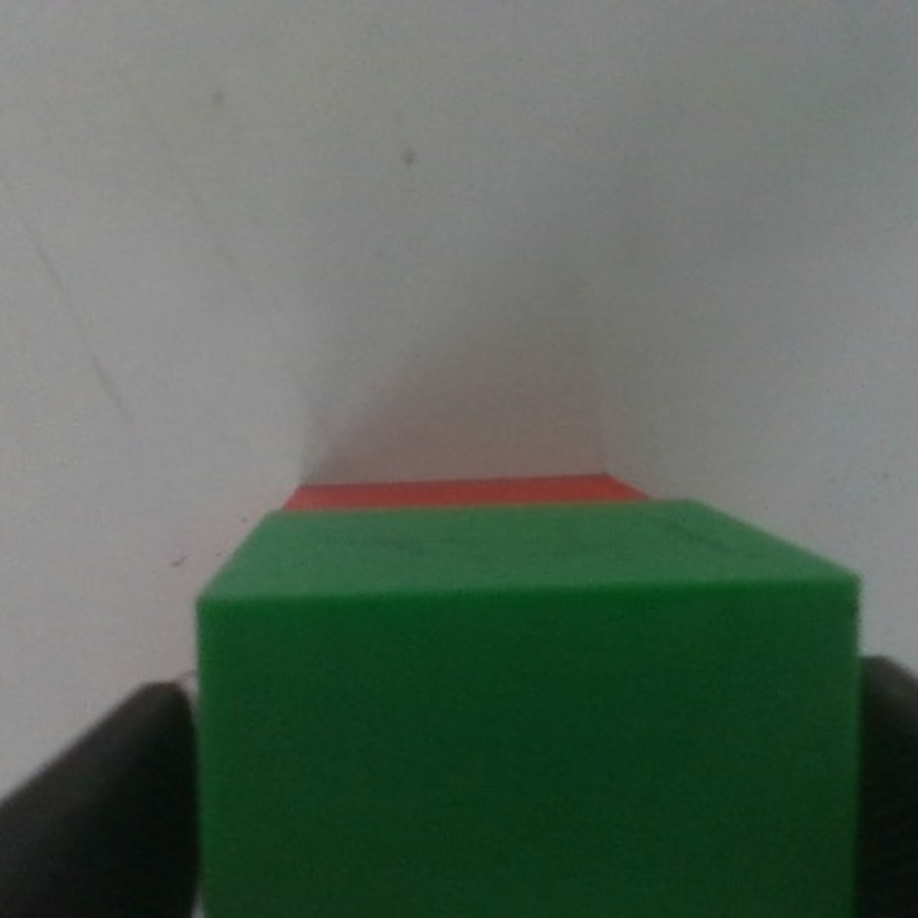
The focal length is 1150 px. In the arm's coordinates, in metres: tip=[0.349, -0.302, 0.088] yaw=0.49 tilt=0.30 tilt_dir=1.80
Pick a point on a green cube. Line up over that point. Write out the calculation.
Green cube: pixel (531, 702)
Where the gripper would land: (530, 742)
Offset right in the picture ≈ -0.002 m
Offset up in the picture ≈ 0.013 m
Picture right, in the arm's axes = (cos(yaw), sin(yaw)) = (cos(0.49), sin(0.49)) = (0.882, 0.471)
Picture up, in the arm's axes = (-sin(yaw), cos(yaw)) = (-0.471, 0.882)
Move = offset right × picture right + offset up × picture up = -0.002 × (0.882, 0.471) + 0.013 × (-0.471, 0.882) = (-0.008, 0.011) m
Goal = tip + move = (0.349, -0.302) + (-0.008, 0.011) = (0.341, -0.291) m
Length of the move = √((-0.008)² + 0.011²) = 0.014 m
Lined up before the move (within 0.02 m)? 0.014 < 0.02, so yes
